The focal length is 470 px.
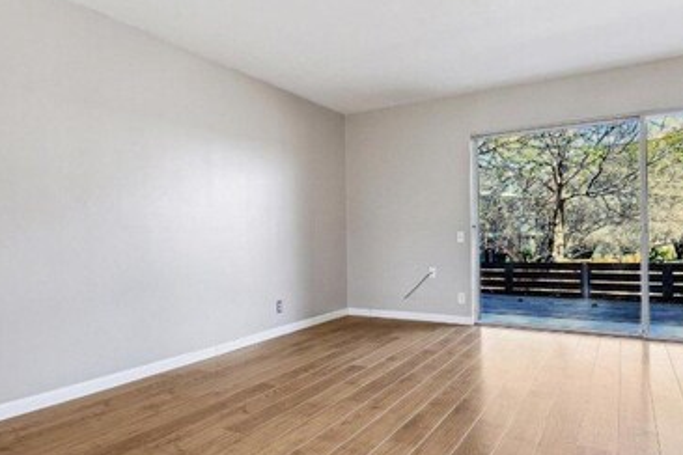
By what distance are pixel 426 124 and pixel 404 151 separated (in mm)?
406

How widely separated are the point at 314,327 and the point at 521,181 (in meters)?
2.94

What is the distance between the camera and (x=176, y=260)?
369 cm

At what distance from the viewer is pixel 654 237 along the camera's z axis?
458 cm

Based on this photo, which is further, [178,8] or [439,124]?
[439,124]

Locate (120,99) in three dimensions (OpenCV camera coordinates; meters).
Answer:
(-1.59, -0.91, 3.31)

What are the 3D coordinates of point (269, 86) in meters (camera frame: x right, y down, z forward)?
(-0.75, -1.43, 4.83)

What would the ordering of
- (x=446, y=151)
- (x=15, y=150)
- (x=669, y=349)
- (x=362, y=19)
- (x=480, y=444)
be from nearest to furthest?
(x=480, y=444)
(x=15, y=150)
(x=362, y=19)
(x=669, y=349)
(x=446, y=151)

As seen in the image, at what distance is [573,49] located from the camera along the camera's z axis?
13.4 ft

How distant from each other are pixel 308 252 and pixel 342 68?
2018mm

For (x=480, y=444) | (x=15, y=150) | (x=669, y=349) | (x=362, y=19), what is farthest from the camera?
(x=669, y=349)

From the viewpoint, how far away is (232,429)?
7.95 ft

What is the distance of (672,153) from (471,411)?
350cm

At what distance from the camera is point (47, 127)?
2.87m

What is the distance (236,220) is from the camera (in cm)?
431

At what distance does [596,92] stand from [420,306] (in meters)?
2.85

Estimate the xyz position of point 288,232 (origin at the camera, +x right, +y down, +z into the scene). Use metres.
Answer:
(-0.58, 0.06, 4.99)

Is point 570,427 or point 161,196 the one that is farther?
point 161,196

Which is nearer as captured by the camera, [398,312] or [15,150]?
[15,150]

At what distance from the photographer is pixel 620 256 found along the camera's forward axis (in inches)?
216

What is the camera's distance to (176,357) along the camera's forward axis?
11.9 ft

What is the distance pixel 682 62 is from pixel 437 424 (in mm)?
4002

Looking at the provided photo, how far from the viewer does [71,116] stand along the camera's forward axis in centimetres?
300
